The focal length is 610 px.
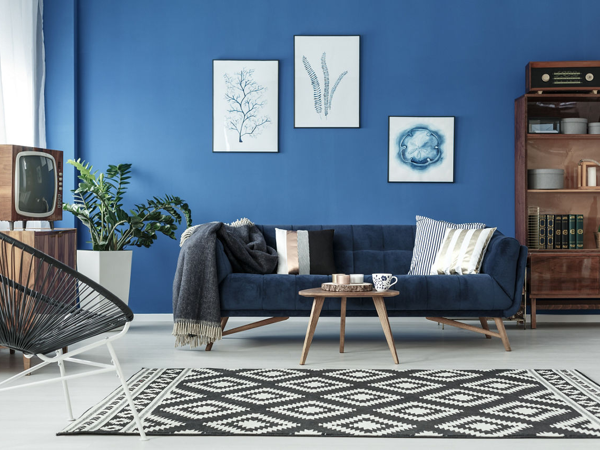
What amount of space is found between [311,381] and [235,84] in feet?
9.05

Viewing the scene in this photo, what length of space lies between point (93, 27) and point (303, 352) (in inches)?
128

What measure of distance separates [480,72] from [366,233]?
165 centimetres

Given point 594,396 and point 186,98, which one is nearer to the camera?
point 594,396

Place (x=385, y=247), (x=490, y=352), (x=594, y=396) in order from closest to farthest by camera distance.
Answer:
(x=594, y=396), (x=490, y=352), (x=385, y=247)

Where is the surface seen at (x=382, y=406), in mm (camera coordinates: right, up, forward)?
(340, -746, 2495)

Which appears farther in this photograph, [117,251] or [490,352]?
[117,251]

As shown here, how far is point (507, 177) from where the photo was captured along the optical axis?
482 centimetres

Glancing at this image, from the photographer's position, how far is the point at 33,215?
3357 millimetres

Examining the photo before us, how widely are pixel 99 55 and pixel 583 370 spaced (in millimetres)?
4115

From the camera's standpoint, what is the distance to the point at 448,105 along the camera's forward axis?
483cm

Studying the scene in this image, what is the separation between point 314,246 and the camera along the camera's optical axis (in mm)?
4194

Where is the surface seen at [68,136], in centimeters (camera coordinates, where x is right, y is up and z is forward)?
(-181, 70, 480)

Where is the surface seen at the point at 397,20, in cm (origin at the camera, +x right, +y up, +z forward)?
(78, 163, 484)

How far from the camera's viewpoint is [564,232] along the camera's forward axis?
4591 millimetres

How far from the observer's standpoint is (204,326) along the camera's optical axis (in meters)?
3.60

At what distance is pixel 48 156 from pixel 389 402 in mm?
2313

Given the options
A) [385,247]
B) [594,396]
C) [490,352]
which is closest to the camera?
[594,396]

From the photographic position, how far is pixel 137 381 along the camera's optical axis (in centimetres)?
288

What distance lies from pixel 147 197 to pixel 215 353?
1777 mm

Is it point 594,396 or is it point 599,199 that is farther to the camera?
point 599,199

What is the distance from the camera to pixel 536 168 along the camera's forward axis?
4.86 metres

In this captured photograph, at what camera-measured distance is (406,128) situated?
15.8ft
